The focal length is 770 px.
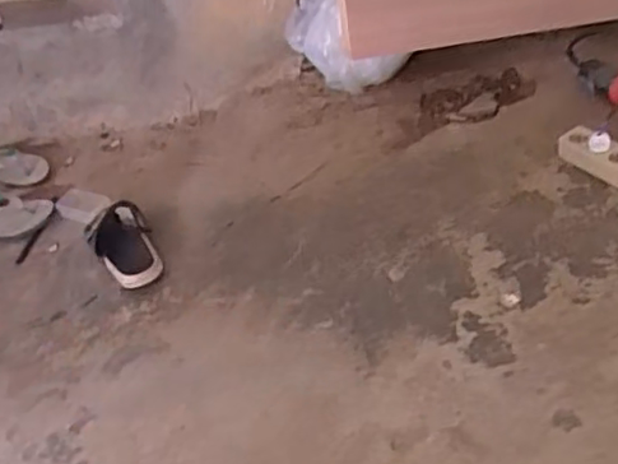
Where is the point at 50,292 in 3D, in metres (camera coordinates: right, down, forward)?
(-0.490, 0.115, 1.473)

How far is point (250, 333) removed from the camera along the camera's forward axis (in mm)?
1252

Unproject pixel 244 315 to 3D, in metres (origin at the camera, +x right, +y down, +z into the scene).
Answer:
(-0.108, 0.139, 1.286)

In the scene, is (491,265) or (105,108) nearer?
(491,265)

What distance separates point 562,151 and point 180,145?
848mm

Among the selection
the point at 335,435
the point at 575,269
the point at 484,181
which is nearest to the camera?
the point at 335,435

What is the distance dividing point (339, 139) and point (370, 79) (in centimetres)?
17.1

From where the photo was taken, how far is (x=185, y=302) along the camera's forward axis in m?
1.338

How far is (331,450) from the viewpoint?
1.043 m

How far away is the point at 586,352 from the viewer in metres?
1.068

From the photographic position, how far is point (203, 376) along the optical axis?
1207 mm

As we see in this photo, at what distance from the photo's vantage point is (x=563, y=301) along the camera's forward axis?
1.145m

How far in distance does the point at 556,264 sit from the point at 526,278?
5.3 centimetres

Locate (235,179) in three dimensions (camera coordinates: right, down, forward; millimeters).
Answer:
(-151, -109, 1586)

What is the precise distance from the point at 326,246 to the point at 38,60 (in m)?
0.808

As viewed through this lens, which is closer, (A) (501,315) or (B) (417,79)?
(A) (501,315)

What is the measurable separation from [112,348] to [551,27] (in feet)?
3.458

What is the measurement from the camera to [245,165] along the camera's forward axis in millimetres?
1614

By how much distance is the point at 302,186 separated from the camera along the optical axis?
1499mm

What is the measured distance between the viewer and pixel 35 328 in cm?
141.6

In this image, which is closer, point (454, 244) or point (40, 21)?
point (454, 244)

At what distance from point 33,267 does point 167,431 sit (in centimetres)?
57.4

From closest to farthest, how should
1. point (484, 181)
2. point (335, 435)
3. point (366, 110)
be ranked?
point (335, 435) < point (484, 181) < point (366, 110)
